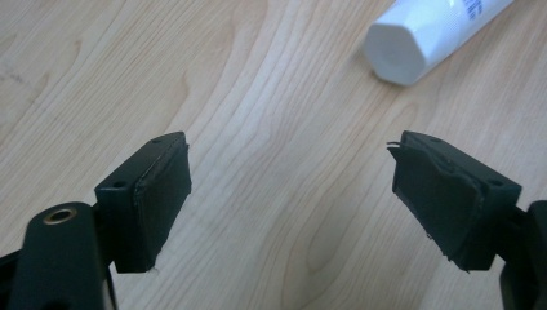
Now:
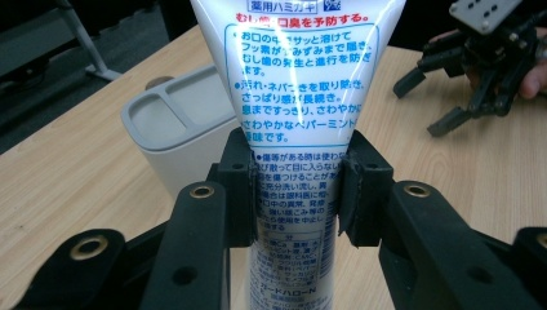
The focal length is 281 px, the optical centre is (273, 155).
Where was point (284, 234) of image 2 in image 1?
moved
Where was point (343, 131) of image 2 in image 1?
moved
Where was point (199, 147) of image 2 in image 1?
out of view
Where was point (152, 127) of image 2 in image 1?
out of view
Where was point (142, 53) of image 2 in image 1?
out of view
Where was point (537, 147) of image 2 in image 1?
out of view
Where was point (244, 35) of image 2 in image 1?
out of view
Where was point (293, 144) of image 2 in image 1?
out of view
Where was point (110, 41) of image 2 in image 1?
out of view
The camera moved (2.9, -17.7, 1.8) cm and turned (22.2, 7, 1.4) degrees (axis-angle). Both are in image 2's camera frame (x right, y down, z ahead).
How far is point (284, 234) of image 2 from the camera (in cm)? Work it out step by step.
Same point in image 1: it moved, so can't triangulate
Estimated depth: about 9.6 cm
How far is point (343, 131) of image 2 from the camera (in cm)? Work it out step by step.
Same point in image 1: it moved, so can't triangulate
Estimated depth: about 8.7 cm
